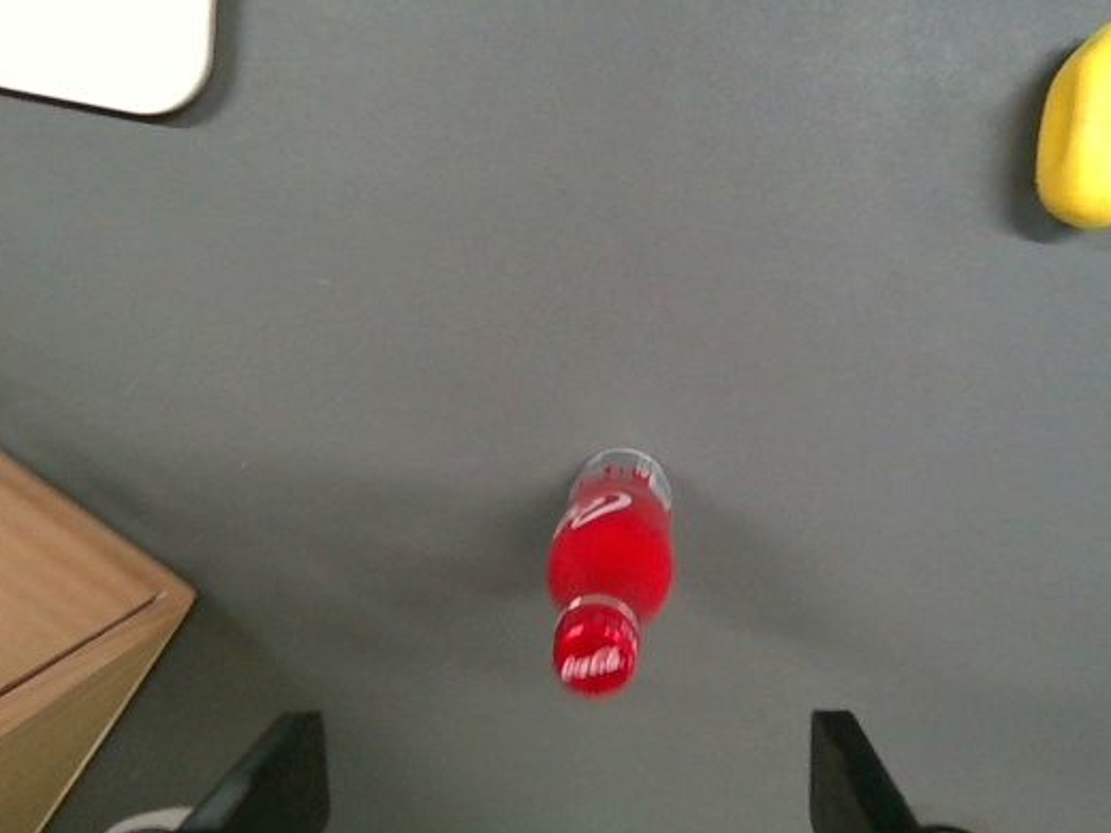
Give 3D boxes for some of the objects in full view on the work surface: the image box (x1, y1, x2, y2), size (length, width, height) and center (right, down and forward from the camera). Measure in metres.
- red coca-cola bottle: [547, 449, 673, 696], [0.047, 0.042, 0.186], [0.025, 0.050, 0.350] m

